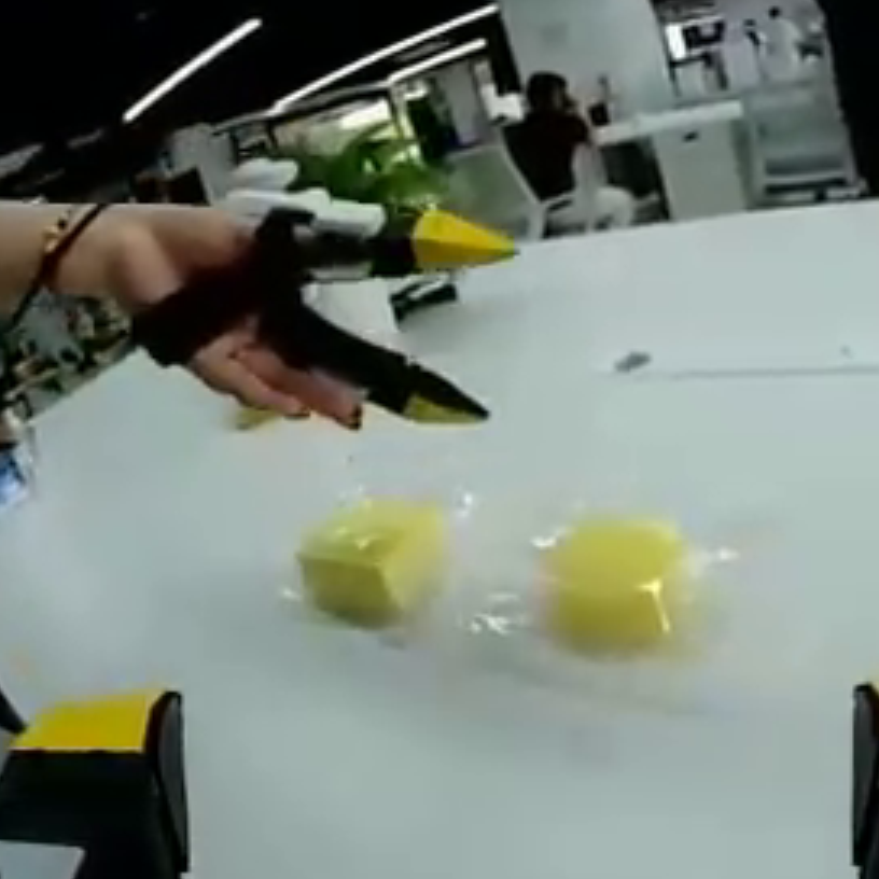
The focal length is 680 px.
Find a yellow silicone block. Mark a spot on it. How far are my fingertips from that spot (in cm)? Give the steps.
Where the fingertips would meet: at (576, 677), depth ≈ 12.8 cm
Yellow silicone block: at (373, 557), depth ≈ 42.8 cm
Forward = object depth - fingertip depth = 42.8 - 12.8 = 30.0 cm
Right of the fingertips ≈ -10.6 cm
Down from the fingertips ≈ 4.7 cm
Straight-line distance = sqrt(forward^2 + right^2 + down^2) = sqrt(30.0^2 + (-10.6)^2 + 4.7^2) = 32.2 cm
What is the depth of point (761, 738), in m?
0.269
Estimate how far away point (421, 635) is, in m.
0.407
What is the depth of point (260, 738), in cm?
35.3
